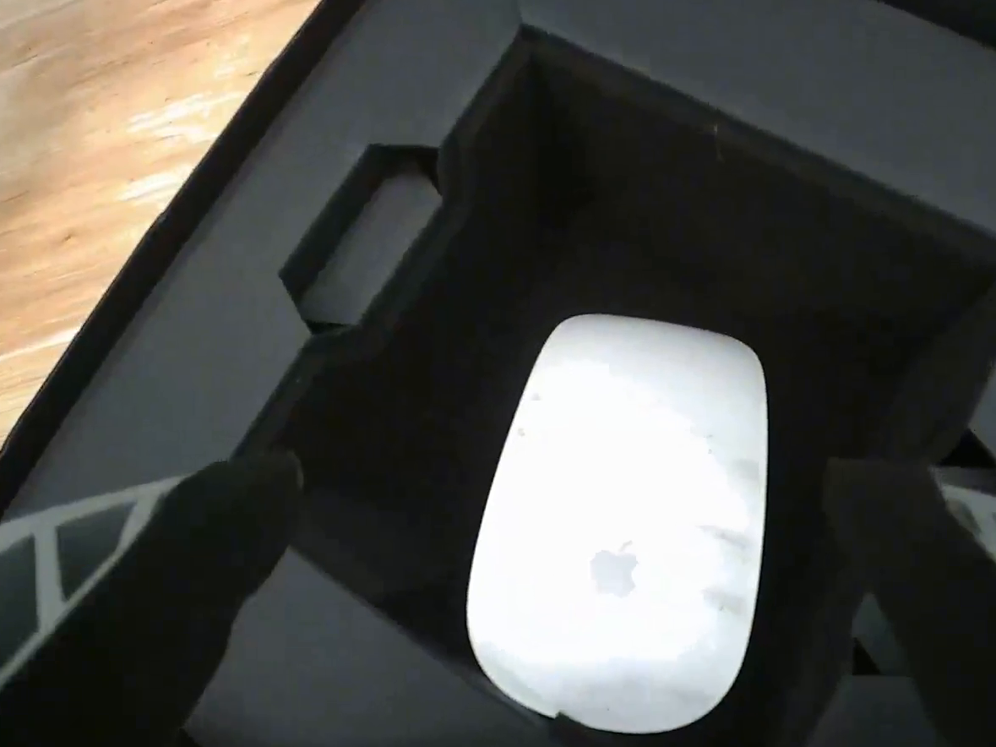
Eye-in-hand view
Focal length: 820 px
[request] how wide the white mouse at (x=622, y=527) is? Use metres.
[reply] 0.057
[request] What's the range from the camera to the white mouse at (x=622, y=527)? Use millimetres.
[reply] 164
